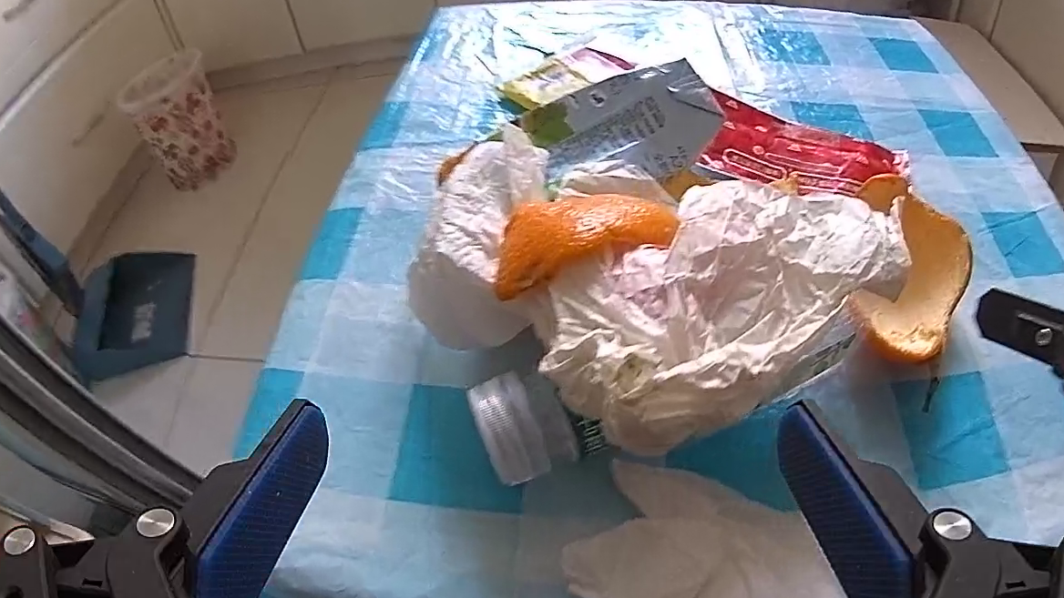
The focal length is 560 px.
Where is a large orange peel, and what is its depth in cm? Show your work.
Position in the image: (545, 237)
Endpoints: (499, 257), (658, 203)
Size in the image = √((658 - 499)² + (257 - 203)²) = 168 px
True size ≈ 6.2 cm
Depth = focal length · true size / size in the image = 560 · 6.2 / 168 = 20.7 cm
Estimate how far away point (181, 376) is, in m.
0.748
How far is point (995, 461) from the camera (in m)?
0.181
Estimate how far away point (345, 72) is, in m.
1.294
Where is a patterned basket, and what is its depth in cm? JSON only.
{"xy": [170, 109], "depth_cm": 91.4}
